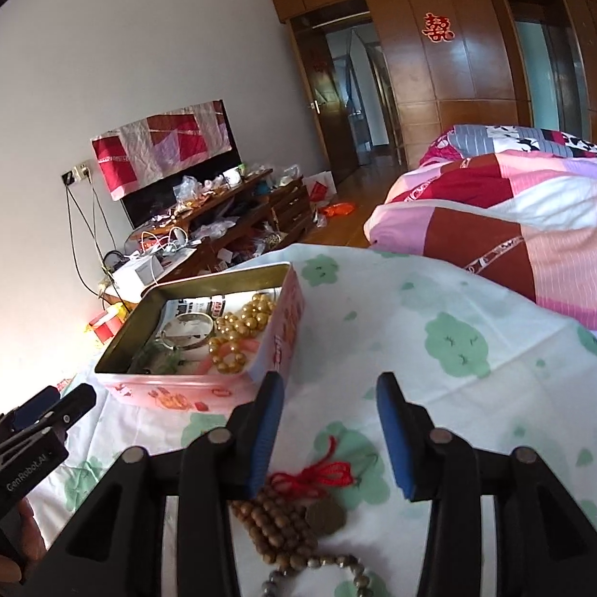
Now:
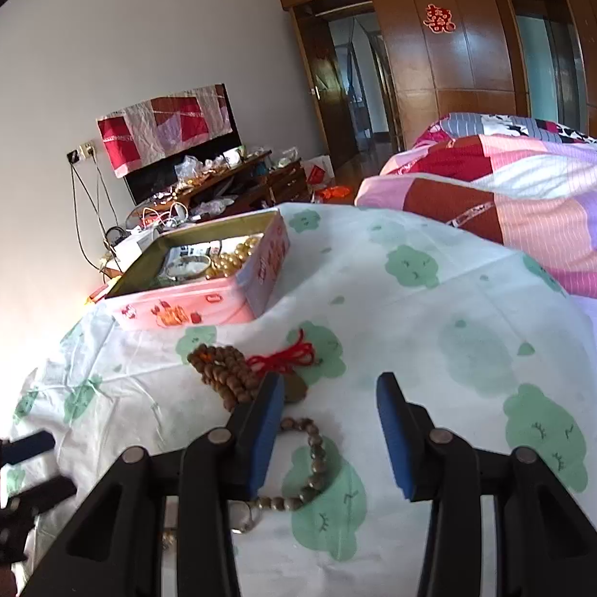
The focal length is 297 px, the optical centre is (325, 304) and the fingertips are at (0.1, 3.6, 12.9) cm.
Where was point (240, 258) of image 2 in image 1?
[247, 325]
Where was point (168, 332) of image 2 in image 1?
[170, 416]
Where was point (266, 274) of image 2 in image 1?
[282, 355]
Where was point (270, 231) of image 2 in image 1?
[284, 296]
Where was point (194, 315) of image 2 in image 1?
[199, 404]
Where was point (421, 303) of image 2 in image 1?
[474, 402]
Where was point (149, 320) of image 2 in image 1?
[147, 400]
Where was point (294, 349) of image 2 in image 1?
[327, 467]
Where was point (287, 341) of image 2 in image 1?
[315, 450]
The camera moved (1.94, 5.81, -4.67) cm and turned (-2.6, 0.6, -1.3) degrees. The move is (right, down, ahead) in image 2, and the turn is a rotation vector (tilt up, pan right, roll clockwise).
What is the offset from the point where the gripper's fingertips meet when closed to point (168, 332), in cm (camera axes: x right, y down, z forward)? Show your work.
In image 1: (170, 416)
Lens distortion: too large to triangulate
Depth ≈ 27.3 cm
Right of the camera ≈ -16.1 cm
Down from the camera ≈ 2.8 cm
From the fingertips = (right, down, depth) - fingertips = (-16.1, 2.8, 27.3) - (0.1, 3.6, 12.9) = (-16.2, -0.8, 14.4) cm
Between the fingers? no
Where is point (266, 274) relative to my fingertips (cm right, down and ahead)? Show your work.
In image 1: (282, 355)
Lens distortion: small
With the camera's turn undone = (282, 355) rotated by (2.6, -0.6, 1.3) degrees = (278, 340)
Disparity in y = 340 - 274 = 66 px
Pixels from centre = 340 - 304 = 36 px
Depth = (focal length × move down - pixels from centre × move ahead) / disparity = (297 × 5.81 - 36 × (-4.67)) / 66 = (1725.57 - (-168.12)) / 66 = 1893.69 / 66 = 28.7 cm
Right of the camera = (x - centre x) × depth / focal length = (266 - 325) × 28.7 / 297 = -5.7 cm
Down from the camera = (y - centre y) × depth / focal length = (274 - 304) × 28.7 / 297 = -2.9 cm
From the fingertips = (right, down, depth) - fingertips = (-5.7, -2.9, 28.7) - (0.1, 3.6, 12.9) = (-5.8, -6.5, 15.8) cm
Between the fingers? no
